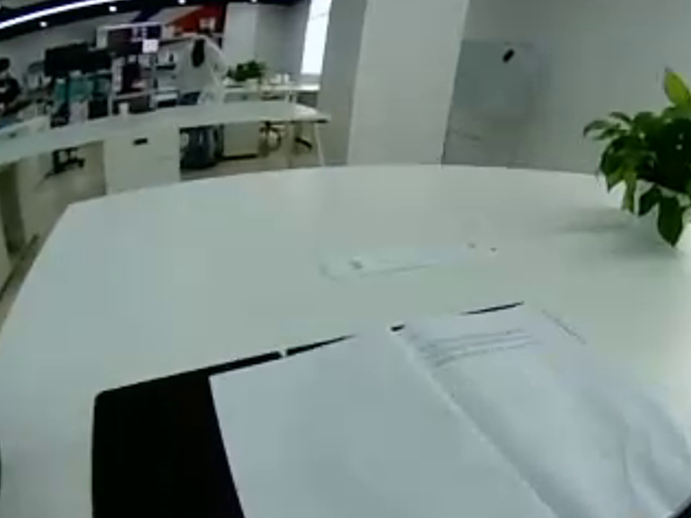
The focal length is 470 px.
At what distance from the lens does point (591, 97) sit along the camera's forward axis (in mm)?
2582

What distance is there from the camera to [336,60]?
9.738 ft

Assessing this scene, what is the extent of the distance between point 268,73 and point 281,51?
1727 millimetres

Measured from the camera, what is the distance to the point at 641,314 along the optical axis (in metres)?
0.53

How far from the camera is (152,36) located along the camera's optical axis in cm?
433.9

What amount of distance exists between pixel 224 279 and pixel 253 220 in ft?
0.74

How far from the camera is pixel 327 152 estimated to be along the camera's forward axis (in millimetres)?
3192

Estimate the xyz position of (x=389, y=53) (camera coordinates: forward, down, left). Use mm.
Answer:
(2765, -1322, -208)

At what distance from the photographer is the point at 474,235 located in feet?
2.47

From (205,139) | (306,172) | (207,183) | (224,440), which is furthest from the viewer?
(205,139)

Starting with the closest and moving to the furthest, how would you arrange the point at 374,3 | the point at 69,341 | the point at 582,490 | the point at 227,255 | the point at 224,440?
the point at 582,490 < the point at 224,440 < the point at 69,341 < the point at 227,255 < the point at 374,3

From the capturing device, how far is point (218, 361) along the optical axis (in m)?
0.42

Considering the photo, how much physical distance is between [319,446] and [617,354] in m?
0.34

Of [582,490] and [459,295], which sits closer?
[582,490]

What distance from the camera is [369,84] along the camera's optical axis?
2.81m

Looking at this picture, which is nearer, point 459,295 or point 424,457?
point 424,457

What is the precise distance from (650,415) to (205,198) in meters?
0.85

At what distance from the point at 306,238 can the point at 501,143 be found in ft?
9.99

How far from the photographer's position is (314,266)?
0.61 metres

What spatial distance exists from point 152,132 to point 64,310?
1879 millimetres

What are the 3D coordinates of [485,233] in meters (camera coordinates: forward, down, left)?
(0.767, -0.047, -0.237)

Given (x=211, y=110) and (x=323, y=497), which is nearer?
(x=323, y=497)

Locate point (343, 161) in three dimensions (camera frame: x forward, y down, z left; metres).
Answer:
(3.032, -0.646, 0.033)
